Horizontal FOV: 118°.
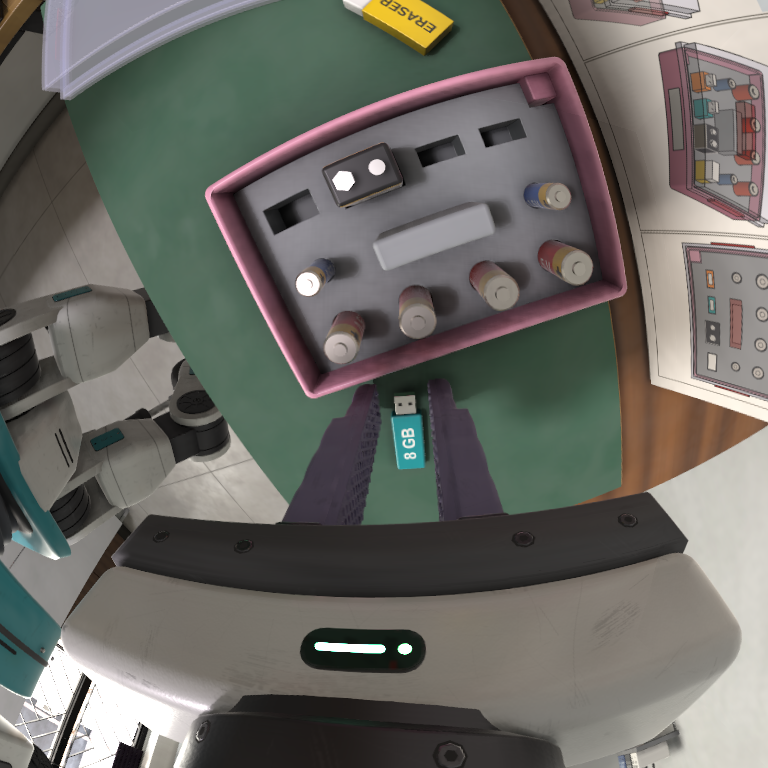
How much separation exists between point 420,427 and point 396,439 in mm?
17

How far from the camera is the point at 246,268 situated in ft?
0.48

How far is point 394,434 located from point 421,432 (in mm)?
17

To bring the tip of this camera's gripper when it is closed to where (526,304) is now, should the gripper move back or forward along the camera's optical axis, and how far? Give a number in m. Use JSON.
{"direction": "back", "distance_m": 0.044}

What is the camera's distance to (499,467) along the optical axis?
24.8 cm

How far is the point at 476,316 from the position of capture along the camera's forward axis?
0.17 meters

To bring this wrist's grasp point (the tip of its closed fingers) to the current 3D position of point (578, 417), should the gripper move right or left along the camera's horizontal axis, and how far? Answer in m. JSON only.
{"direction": "right", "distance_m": 0.119}

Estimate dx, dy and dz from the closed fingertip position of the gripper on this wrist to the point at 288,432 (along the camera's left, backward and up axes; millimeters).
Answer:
(75, -34, -22)

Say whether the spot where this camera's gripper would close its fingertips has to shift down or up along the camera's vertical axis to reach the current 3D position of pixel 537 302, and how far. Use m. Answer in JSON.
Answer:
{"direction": "up", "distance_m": 0.048}

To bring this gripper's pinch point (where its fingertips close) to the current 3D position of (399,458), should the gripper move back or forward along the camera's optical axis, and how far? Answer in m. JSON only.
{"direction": "forward", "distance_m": 0.029}

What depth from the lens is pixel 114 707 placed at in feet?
8.20

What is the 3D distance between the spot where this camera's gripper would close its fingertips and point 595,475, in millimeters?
169

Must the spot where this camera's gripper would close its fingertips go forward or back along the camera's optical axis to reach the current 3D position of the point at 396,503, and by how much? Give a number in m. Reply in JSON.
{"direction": "forward", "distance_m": 0.061}

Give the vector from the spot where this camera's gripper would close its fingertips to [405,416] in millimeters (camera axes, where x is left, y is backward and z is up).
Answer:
(-2, -14, -10)

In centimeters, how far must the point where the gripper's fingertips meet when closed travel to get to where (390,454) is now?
5.4

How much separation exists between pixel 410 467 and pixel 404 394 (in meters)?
0.05

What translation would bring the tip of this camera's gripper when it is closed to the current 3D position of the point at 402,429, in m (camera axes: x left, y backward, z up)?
(0.000, -0.018, -0.018)

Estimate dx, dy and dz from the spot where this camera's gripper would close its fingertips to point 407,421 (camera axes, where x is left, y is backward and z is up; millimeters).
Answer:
(-3, -15, -13)

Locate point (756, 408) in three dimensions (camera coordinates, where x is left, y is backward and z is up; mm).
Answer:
(-220, -141, -14)

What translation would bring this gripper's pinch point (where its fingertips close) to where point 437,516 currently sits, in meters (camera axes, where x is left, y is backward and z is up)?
(-0.030, -0.066, -0.093)
